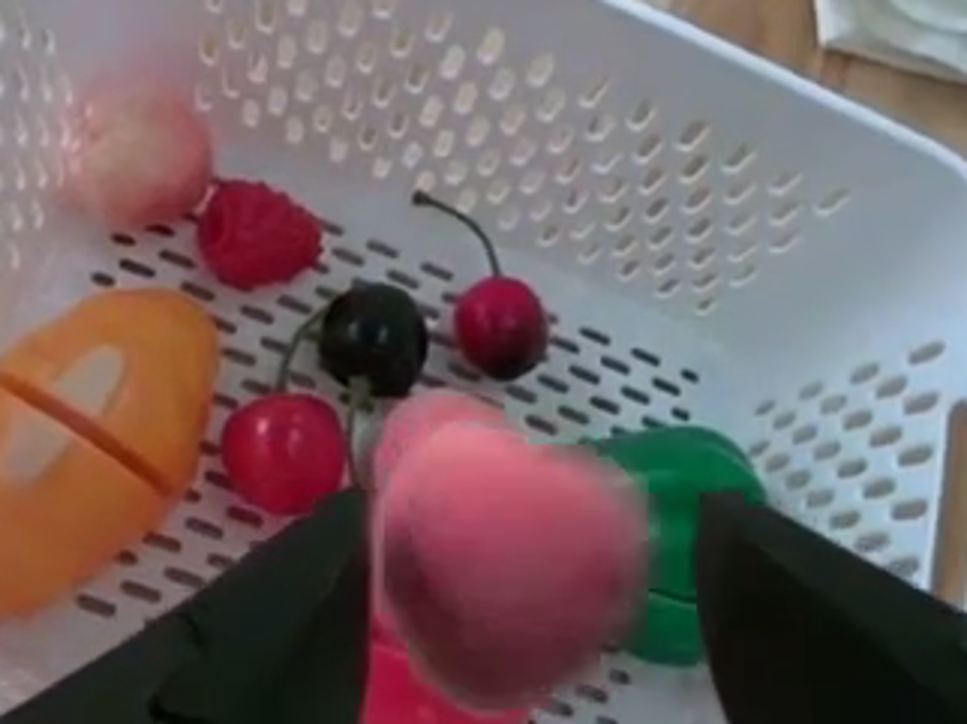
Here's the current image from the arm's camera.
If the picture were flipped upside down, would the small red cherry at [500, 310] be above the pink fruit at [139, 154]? yes
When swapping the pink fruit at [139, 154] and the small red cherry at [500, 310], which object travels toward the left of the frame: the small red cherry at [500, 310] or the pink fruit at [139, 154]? the small red cherry
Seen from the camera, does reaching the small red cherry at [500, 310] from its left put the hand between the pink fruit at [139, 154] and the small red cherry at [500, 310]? yes
